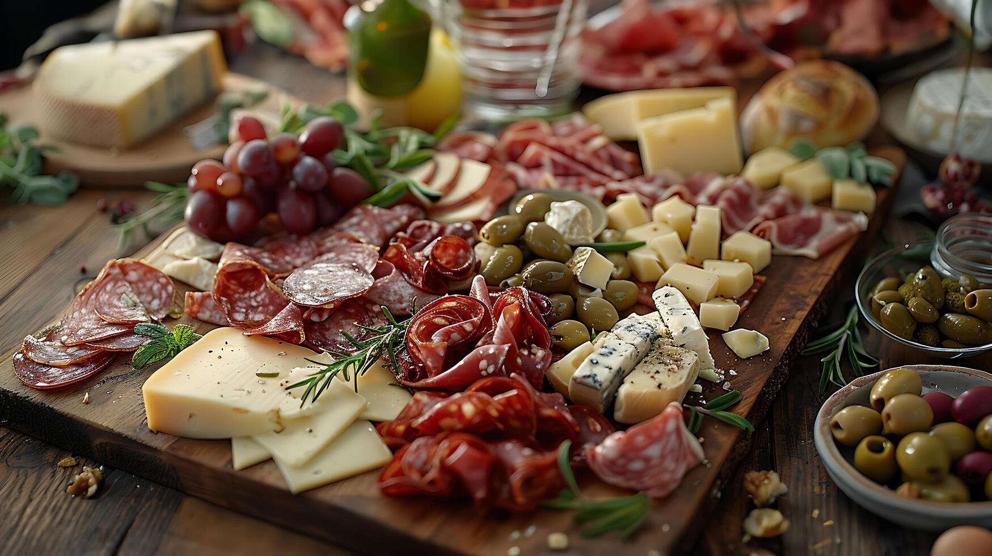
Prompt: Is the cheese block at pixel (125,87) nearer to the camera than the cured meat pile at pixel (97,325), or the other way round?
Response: cured meat pile

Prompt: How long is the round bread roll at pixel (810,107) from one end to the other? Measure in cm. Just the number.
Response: 10.6

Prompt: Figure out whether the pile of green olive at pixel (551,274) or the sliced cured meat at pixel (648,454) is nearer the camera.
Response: sliced cured meat

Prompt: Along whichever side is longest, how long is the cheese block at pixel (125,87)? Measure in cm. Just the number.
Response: 15.5

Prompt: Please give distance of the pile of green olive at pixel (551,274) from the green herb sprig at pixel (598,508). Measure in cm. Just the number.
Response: 17.4

